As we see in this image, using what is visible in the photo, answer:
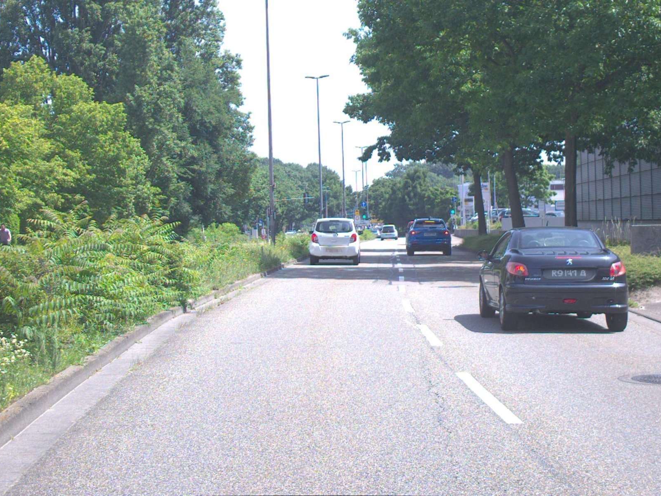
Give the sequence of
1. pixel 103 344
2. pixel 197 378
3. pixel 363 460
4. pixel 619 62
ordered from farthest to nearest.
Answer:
pixel 619 62
pixel 103 344
pixel 197 378
pixel 363 460

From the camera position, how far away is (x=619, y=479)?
8.41 metres

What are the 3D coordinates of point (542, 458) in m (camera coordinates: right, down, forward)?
(1.35, 1.33, 9.07)

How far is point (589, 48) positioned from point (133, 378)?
23383 millimetres

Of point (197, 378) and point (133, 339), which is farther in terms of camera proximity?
point (133, 339)

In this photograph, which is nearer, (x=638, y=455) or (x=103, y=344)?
(x=638, y=455)

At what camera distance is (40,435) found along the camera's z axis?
395 inches

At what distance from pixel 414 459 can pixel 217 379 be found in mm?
4794

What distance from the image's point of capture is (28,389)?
1067 cm

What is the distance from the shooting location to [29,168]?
62.4 m

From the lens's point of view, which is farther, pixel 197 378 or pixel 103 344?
pixel 103 344

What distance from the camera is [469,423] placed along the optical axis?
1067cm

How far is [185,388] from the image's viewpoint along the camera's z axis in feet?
41.9

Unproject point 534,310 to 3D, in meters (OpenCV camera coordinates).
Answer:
(2.54, 0.77, 17.61)

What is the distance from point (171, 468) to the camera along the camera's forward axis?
28.3 ft

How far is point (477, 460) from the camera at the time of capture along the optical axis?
29.6 feet

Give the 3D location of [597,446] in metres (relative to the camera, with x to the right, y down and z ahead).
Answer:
(1.82, 1.34, 9.65)

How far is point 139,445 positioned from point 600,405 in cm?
417

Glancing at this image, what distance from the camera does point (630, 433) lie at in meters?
10.3

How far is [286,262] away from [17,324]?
93.7ft

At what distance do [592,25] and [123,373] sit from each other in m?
23.9

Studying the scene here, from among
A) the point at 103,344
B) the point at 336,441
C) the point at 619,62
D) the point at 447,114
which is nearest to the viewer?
the point at 336,441

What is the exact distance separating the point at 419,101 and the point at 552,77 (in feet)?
56.8
